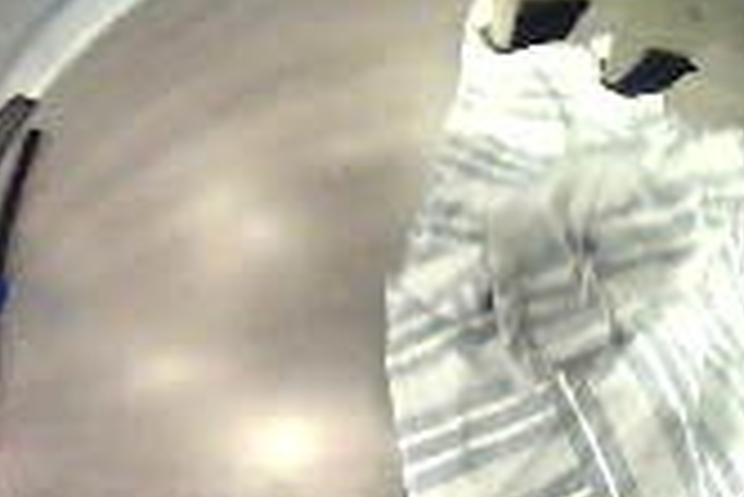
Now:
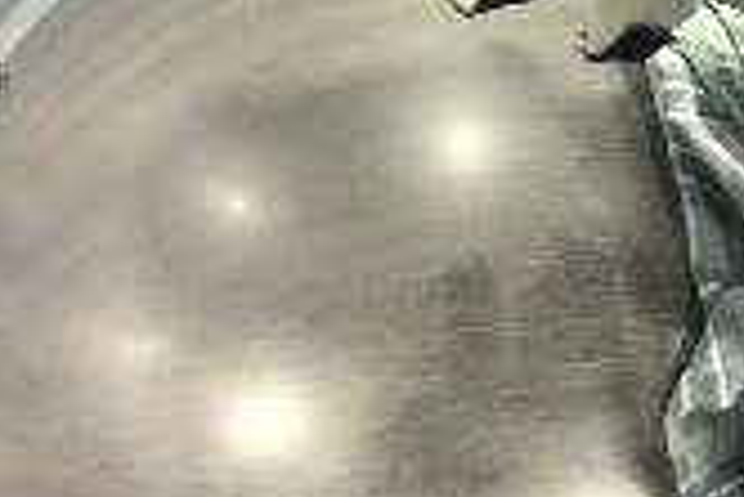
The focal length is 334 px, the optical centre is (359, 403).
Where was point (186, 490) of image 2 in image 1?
out of view
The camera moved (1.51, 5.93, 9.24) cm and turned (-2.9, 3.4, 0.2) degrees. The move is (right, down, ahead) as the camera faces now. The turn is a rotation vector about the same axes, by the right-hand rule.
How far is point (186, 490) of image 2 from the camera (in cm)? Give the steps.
Match in image 1: out of view, so can't triangulate
Estimated depth ≈ 15.2 cm
